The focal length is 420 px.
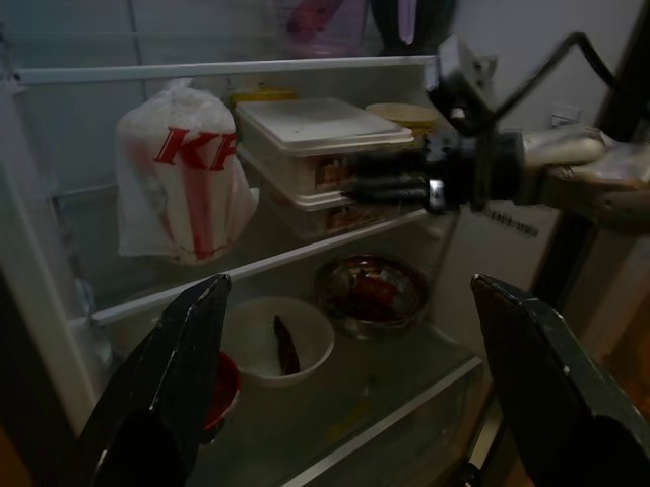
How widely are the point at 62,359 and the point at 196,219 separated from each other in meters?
0.186

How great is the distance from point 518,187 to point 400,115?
0.882 ft

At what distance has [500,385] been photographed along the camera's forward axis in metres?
0.093

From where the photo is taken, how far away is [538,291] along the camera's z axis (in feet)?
1.700

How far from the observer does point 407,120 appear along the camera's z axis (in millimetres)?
506

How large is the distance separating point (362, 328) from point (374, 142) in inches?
10.78

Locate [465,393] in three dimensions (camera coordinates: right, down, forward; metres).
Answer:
(0.225, 0.253, 0.671)

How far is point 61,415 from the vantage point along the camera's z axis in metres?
0.214

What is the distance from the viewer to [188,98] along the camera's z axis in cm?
34.4

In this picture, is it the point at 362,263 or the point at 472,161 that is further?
the point at 362,263

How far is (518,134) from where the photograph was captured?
28.0 centimetres

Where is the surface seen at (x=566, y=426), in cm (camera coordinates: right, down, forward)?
(4.0, 3.2, 6.8)

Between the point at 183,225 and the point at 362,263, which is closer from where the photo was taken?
the point at 183,225

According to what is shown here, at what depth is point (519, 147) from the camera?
27.3cm

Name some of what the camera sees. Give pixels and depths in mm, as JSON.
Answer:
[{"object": "red-and-white bag", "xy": [184, 172], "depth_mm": 347}]

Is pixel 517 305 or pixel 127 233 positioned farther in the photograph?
pixel 127 233

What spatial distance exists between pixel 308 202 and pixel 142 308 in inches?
7.13

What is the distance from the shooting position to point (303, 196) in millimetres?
417
